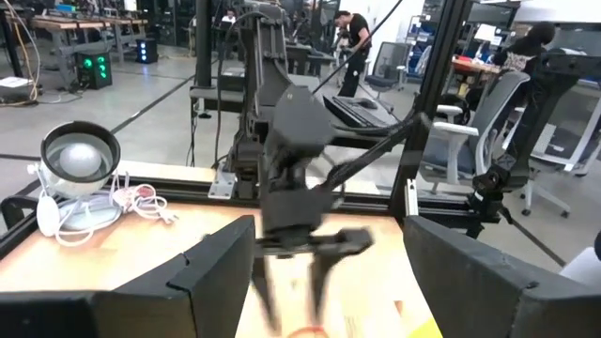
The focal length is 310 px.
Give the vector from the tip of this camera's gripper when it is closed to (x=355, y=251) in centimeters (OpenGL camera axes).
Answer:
(4.5, -6.4, -21.0)

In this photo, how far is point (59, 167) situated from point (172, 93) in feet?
14.439

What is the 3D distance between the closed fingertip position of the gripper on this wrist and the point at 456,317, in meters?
0.047

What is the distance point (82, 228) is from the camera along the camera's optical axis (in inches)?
21.23

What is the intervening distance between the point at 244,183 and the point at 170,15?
221.38 inches

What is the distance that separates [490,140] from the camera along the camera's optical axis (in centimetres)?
184.7

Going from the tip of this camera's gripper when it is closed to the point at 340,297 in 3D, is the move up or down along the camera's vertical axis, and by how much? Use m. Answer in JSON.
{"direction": "down", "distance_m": 0.185}

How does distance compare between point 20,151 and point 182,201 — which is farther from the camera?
point 20,151

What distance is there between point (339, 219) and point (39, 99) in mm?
4362

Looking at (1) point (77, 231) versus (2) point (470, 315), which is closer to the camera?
(2) point (470, 315)

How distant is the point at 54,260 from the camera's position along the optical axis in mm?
483

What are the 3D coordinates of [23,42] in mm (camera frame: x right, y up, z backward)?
(-3218, 1487, -3466)

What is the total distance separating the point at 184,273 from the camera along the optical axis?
0.209ft

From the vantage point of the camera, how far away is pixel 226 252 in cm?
7.6

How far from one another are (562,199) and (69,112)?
5153mm

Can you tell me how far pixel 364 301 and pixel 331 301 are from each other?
55mm

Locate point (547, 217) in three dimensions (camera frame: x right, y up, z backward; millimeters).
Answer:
(2049, -381, -2524)

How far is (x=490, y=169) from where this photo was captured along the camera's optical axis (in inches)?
28.79

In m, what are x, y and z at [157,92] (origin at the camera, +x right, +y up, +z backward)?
(-2.137, 1.168, -4.437)

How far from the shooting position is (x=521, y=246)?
212.0 centimetres

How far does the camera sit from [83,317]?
3.5cm

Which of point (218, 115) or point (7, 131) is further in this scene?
point (7, 131)

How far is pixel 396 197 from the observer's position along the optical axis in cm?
71.2

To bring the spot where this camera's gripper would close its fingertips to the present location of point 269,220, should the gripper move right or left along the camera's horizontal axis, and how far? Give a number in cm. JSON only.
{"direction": "left", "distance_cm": 4.4}

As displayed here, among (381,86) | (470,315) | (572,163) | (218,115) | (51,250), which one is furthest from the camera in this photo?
(381,86)

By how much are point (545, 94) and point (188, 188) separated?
0.793m

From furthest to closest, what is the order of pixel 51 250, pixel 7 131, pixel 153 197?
pixel 7 131 > pixel 153 197 > pixel 51 250
